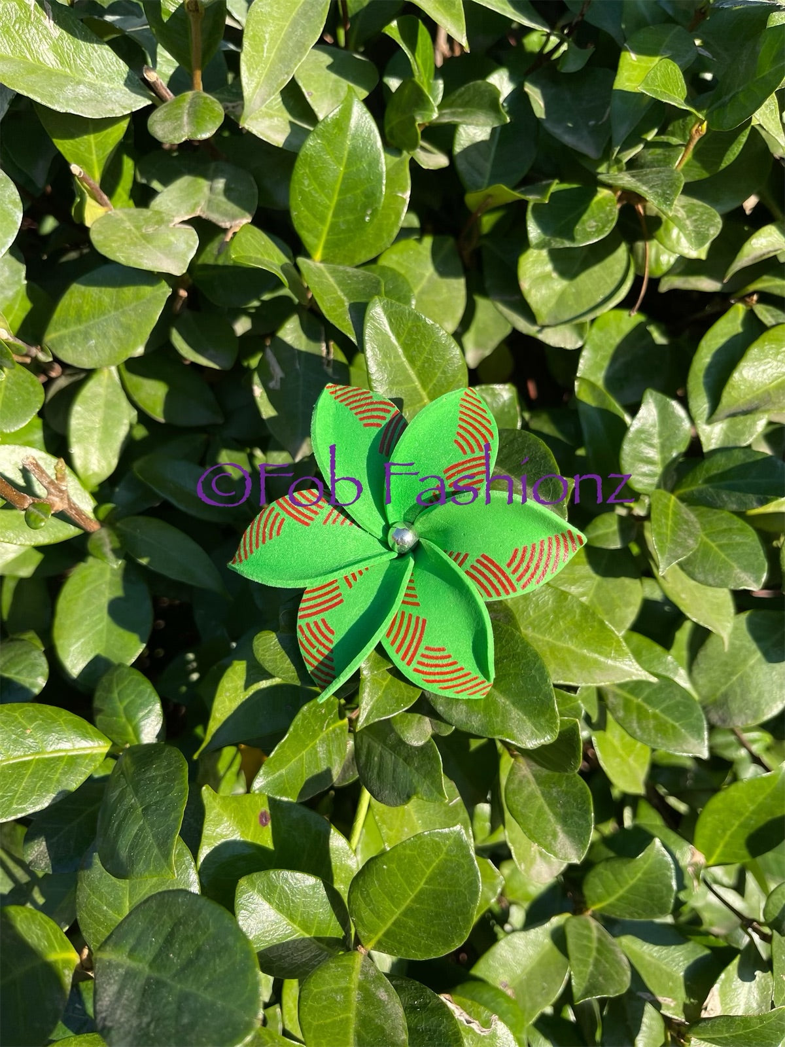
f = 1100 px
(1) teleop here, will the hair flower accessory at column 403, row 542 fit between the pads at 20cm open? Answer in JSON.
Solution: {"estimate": true}
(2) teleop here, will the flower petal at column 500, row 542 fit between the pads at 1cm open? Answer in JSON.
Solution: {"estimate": false}
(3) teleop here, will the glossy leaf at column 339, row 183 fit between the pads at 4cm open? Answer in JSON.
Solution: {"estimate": true}
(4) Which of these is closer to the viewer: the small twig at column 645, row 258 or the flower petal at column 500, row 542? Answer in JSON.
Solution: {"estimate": "flower petal"}
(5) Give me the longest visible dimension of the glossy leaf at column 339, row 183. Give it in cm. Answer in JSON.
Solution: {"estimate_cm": 5.3}
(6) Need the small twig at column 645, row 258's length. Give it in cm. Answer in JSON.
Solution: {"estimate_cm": 3.9}
